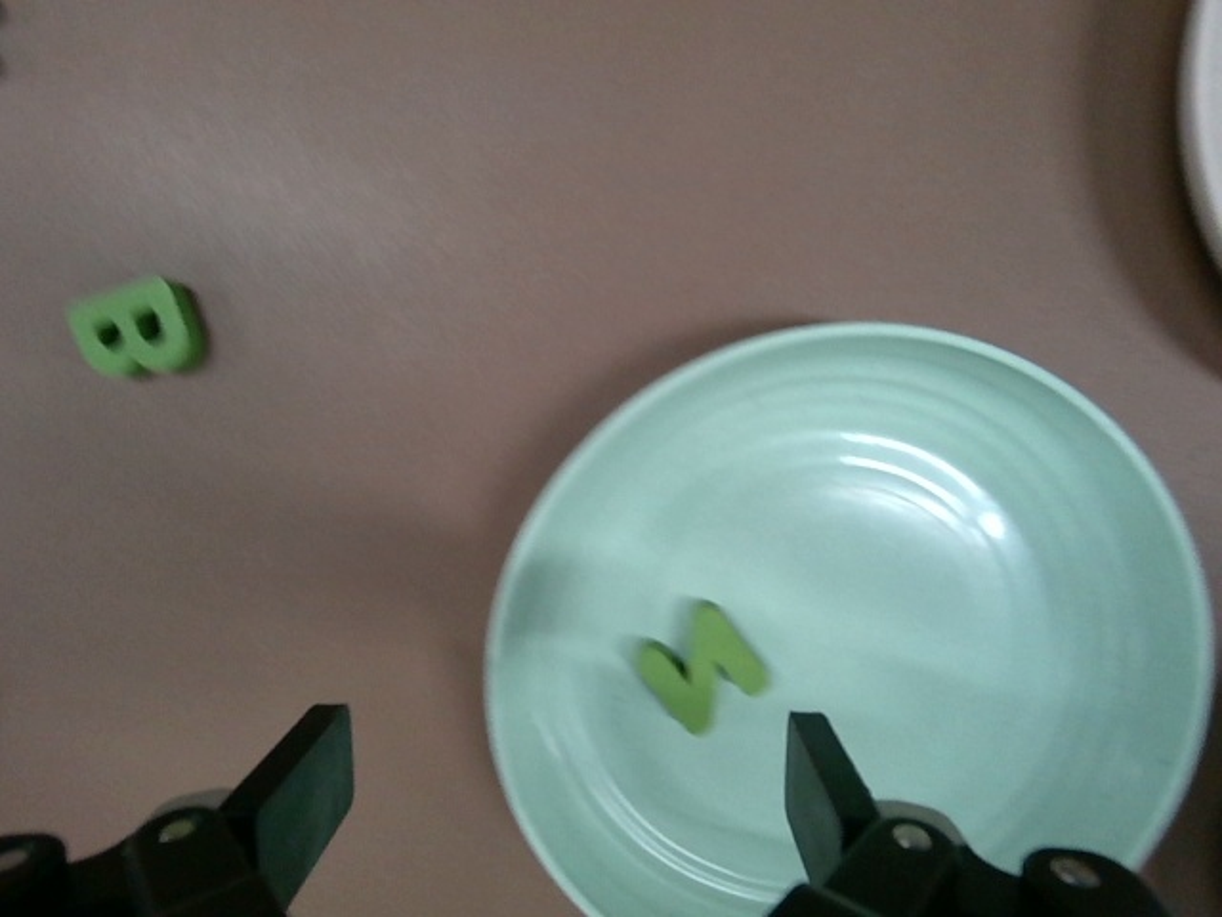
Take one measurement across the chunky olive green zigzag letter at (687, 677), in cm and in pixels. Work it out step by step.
Actual size ≈ 3.1 cm
Edges: (658, 700), (742, 636)
Apparent size = sqrt((742 - 658)^2 + (700 - 636)^2) = 106 px
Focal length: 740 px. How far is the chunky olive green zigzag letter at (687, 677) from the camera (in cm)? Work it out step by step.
Distance from the camera = focal length * actual size / apparent size = 740 * 3.1 / 106 = 21.6 cm
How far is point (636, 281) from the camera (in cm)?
21.4
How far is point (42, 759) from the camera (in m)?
0.232
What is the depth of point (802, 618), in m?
0.222
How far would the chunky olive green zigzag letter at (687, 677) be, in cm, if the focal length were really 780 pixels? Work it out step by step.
Distance from the camera = focal length * actual size / apparent size = 780 * 3.1 / 106 = 22.8 cm
